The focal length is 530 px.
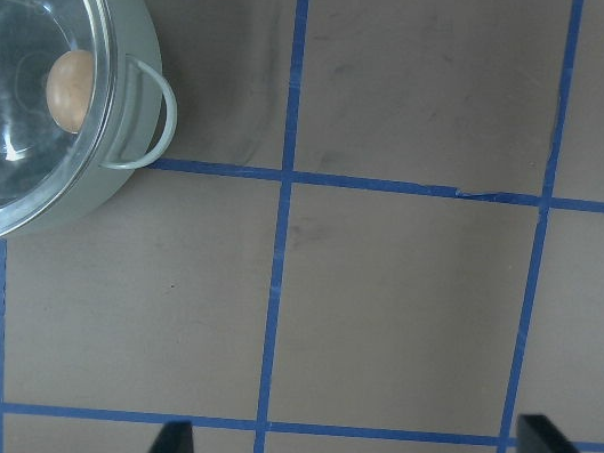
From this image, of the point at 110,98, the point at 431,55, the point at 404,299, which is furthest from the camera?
the point at 404,299

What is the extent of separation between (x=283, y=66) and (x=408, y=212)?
0.17 m

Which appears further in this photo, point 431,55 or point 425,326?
point 425,326

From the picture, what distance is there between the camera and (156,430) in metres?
0.50

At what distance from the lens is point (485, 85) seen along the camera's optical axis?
1.509 feet

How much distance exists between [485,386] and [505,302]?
84 millimetres

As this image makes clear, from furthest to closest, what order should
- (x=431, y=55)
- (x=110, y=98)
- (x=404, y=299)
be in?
(x=404, y=299) → (x=431, y=55) → (x=110, y=98)

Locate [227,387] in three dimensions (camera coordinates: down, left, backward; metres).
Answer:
(0.151, 0.070, -0.497)

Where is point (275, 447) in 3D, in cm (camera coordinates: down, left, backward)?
(21.4, 2.5, -50.8)

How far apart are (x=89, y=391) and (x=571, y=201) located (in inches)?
18.86

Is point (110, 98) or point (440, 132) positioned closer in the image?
point (110, 98)

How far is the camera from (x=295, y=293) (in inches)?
19.08

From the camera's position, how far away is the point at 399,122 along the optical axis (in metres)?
0.46

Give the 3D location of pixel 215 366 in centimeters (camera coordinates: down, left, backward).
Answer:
(13.1, 8.1, -49.3)

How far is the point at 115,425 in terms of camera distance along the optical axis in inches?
19.68

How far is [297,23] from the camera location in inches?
17.62

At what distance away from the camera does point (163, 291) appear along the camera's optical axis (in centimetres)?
48.1

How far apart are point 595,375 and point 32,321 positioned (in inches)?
21.02

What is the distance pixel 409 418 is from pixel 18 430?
37.0 cm

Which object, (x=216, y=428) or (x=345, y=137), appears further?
(x=216, y=428)

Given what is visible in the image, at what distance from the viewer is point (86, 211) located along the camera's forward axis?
418 mm

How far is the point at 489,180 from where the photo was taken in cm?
47.3

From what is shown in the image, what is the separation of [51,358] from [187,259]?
0.16m
